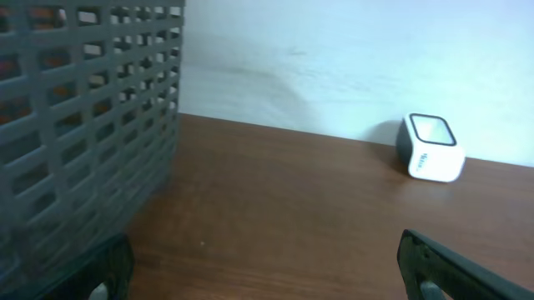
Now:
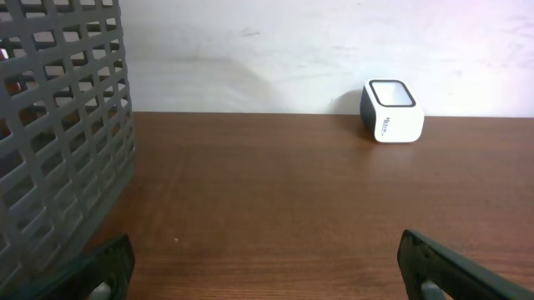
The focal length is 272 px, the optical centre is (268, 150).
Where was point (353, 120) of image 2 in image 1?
[387, 150]
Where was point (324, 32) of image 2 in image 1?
[370, 60]
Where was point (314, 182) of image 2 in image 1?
[342, 207]
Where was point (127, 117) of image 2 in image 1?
[172, 119]
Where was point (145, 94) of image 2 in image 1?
[190, 98]
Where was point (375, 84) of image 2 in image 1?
[415, 118]
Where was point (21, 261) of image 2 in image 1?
[70, 239]
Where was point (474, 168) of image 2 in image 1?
[514, 220]
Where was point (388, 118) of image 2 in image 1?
[425, 154]
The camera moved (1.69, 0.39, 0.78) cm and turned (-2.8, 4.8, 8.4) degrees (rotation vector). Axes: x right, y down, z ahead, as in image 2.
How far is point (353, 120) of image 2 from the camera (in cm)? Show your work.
Same point in image 1: (387, 150)
Lens distortion: small
With the camera's turn undone = (387, 150) rotated by (2.8, -4.8, -8.4) degrees = (359, 122)
Shift in x = 359 − 353 = 6 px, too small to triangulate
Estimated depth ≈ 60.3 cm
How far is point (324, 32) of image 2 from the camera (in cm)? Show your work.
Same point in image 1: (370, 60)
Lens distortion: small
With the camera's turn undone = (370, 60) rotated by (2.8, -4.8, -8.4) degrees = (332, 35)
Shift in x = 332 − 324 = 8 px, too small to triangulate
Estimated depth ≈ 54.5 cm
